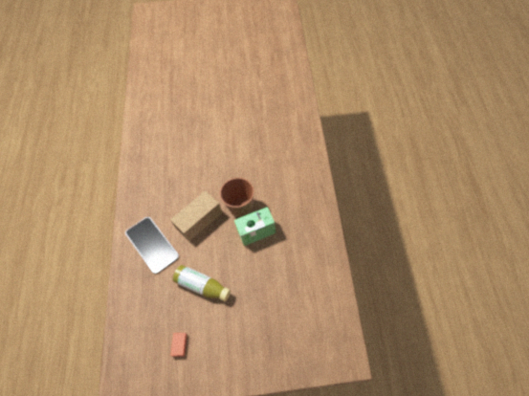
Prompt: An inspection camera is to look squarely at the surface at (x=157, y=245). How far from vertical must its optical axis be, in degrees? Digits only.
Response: 0

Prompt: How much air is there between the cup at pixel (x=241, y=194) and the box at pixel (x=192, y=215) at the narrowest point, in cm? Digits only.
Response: 1

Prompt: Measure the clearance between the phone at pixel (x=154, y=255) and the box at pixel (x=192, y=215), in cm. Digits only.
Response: 3

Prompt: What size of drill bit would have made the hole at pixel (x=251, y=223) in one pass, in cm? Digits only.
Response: 2

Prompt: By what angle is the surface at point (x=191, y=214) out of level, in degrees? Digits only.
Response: 0

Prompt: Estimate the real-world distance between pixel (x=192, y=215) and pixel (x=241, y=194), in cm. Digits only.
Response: 15

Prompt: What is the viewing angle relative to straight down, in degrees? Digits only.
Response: 30

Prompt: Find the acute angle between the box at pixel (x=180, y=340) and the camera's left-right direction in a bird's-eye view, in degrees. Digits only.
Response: 88

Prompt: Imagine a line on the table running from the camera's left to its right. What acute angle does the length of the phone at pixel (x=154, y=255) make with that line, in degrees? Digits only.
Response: 52

